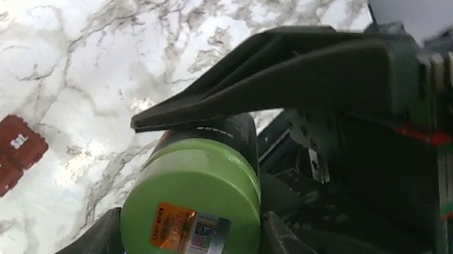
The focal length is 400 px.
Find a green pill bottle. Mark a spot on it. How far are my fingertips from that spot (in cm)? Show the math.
Where the fingertips would meet: pixel (194, 219), depth ≈ 14.9 cm
Green pill bottle: pixel (192, 214), depth ≈ 13.4 cm
Ahead = object depth − fingertip depth = 13.4 − 14.9 = -1.5 cm
Right of the fingertips ≈ 0.0 cm
Down from the fingertips ≈ -0.4 cm
Total distance = √(ahead² + right² + down²) = √((-1.5)² + 0.0² + (-0.4)²) = 1.6 cm
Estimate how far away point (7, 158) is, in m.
0.306
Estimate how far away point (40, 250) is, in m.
0.350
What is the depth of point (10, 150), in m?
0.307
